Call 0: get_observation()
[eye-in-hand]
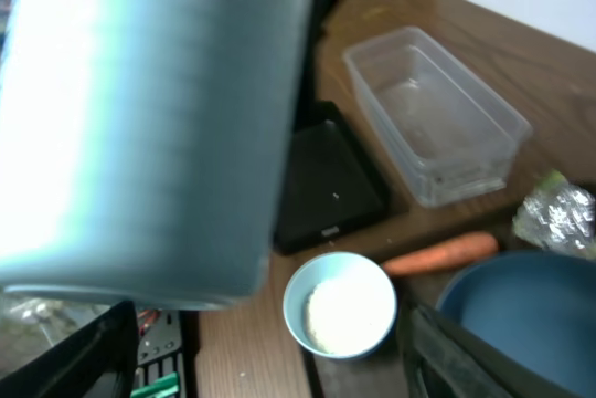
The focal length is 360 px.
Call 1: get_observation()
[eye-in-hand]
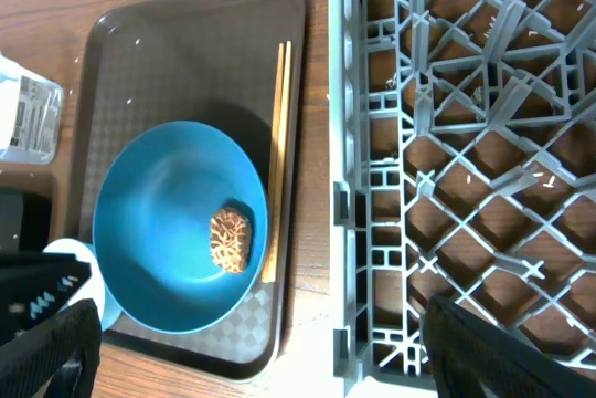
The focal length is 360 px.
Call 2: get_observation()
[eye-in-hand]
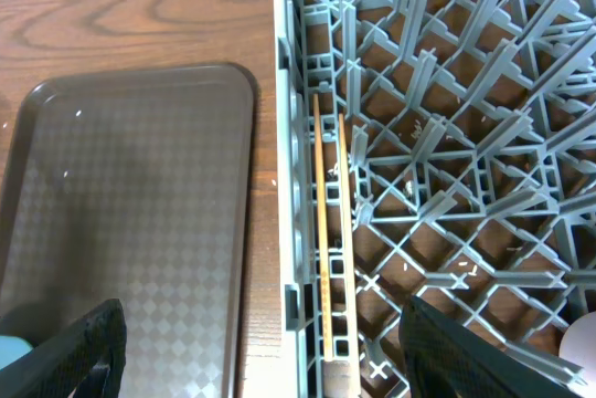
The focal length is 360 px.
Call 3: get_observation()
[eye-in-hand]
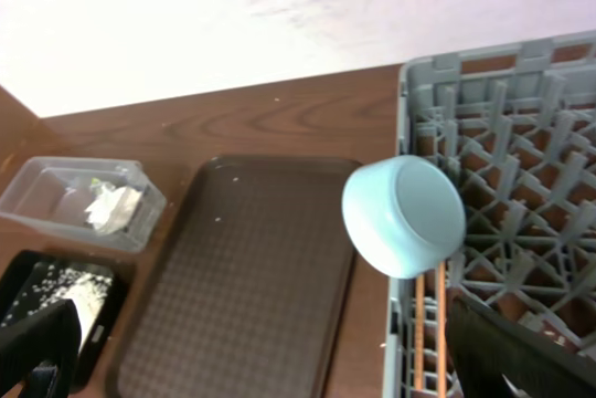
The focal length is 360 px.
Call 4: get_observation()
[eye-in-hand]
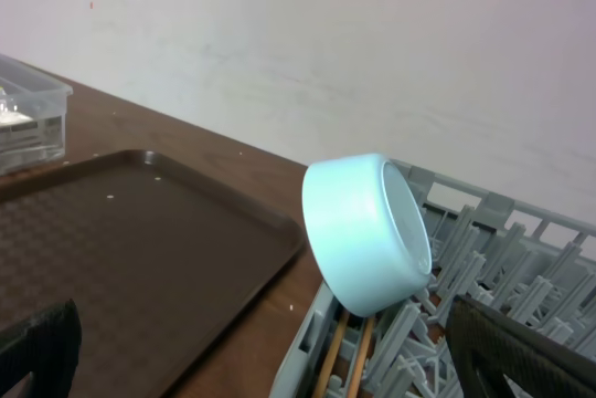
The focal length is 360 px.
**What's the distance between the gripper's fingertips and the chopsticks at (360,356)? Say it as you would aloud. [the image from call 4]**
nine inches

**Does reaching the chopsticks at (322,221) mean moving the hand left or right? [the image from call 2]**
right

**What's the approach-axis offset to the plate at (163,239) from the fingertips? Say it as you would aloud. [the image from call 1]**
eleven inches

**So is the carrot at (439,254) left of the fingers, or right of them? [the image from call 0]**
right

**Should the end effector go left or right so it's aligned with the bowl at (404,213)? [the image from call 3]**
right

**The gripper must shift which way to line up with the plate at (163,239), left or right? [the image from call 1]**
left

